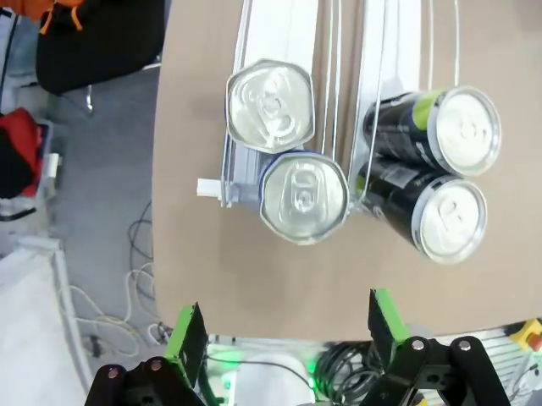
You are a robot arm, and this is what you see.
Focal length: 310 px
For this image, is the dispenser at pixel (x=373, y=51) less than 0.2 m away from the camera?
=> No
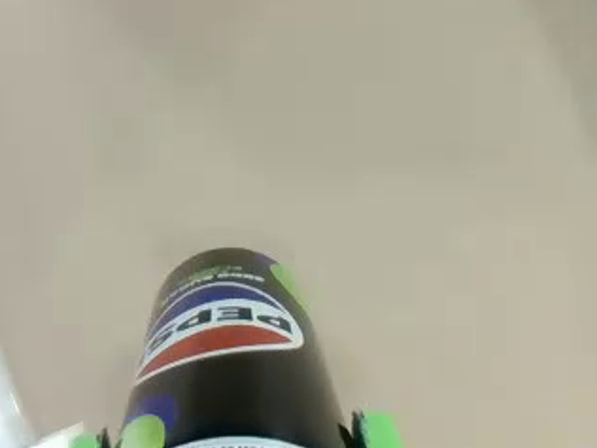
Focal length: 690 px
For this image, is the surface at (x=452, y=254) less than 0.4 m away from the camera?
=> No
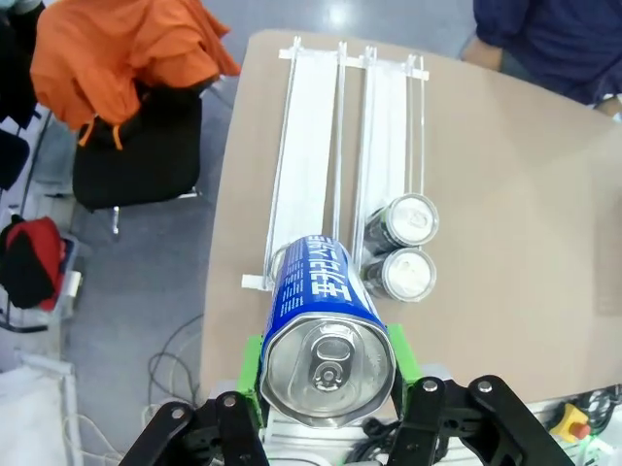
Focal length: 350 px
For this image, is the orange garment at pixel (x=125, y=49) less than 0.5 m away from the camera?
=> No
